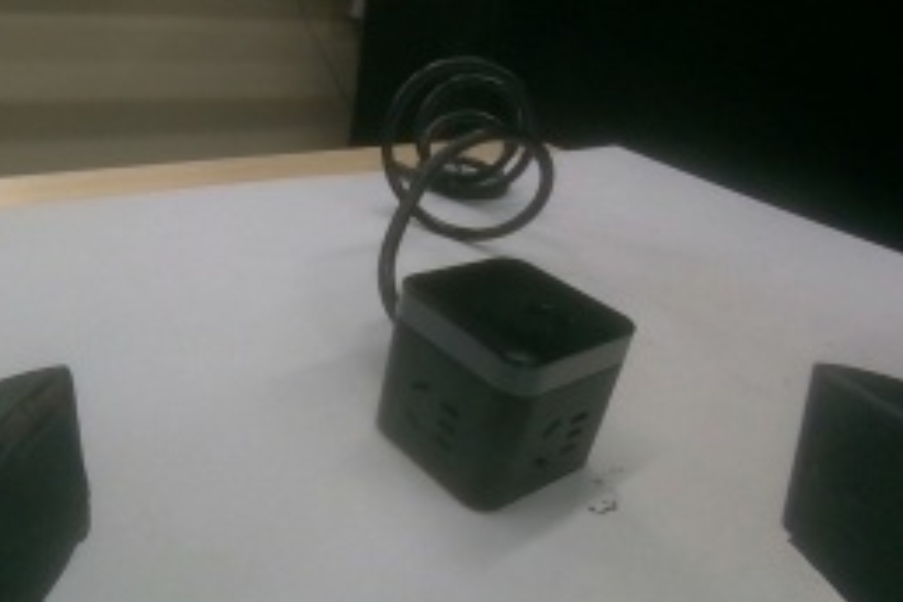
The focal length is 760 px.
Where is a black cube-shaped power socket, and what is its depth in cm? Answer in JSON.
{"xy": [505, 344], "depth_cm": 21.8}
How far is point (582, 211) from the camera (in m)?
0.510
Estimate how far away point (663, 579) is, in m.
0.227
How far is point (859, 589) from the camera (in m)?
0.082
